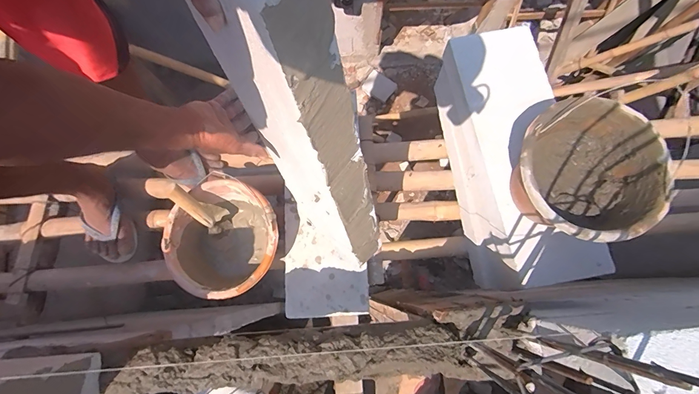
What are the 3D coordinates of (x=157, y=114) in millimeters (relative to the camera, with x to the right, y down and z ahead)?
(-260, -112, 481)

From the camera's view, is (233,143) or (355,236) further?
(355,236)

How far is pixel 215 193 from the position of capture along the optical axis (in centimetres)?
84.4

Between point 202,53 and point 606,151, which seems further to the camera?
point 202,53

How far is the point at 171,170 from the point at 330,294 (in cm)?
51.4

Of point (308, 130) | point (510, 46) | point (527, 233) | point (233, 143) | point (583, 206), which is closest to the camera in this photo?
point (308, 130)

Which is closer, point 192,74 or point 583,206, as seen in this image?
point 583,206

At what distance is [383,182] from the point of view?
1004 millimetres

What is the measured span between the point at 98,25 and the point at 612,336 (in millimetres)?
835

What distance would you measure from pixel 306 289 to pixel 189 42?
1.75 m

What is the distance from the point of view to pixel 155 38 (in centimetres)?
192.9

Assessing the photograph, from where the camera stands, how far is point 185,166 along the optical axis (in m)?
0.93

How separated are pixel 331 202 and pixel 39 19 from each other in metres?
0.48

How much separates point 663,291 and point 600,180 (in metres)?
2.00

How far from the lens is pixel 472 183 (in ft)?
2.88

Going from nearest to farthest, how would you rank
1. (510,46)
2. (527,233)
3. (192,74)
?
(527,233), (510,46), (192,74)

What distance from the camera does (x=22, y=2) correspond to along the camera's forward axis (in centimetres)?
47.1

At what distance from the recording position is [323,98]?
420 millimetres

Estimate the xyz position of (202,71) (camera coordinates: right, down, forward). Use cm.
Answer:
(-82.8, -70.6, 199.4)

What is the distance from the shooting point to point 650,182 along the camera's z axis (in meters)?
0.61

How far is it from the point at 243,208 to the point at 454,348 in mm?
590

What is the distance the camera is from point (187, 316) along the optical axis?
2600mm

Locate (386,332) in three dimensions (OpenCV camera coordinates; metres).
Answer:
(0.063, 0.233, 0.611)
